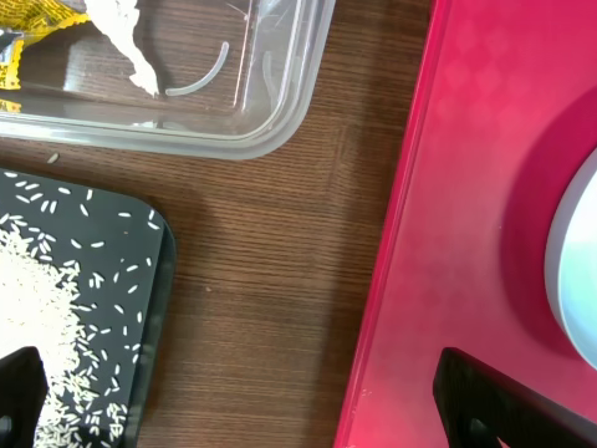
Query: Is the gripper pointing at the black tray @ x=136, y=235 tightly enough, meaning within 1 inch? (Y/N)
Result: N
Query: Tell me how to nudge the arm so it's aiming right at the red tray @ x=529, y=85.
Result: 6.0 inches right and 1.8 inches up should do it.
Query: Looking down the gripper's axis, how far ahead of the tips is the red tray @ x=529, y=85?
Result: 6.0 inches from the fingertips.
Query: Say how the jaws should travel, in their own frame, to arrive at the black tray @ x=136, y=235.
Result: The fingertips will meet the black tray @ x=136, y=235 after a gripper-frame move of 2.2 inches left, 1.0 inches down and 4.7 inches forward.
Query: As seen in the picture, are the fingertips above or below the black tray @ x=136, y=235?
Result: The fingertips appear below the black tray @ x=136, y=235 in the picture.
